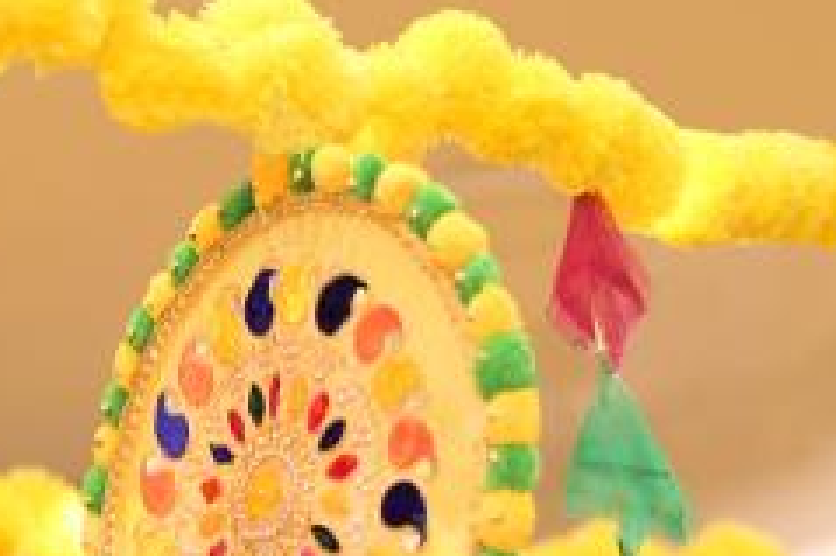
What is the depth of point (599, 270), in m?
2.240
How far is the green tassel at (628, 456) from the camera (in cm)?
217.0
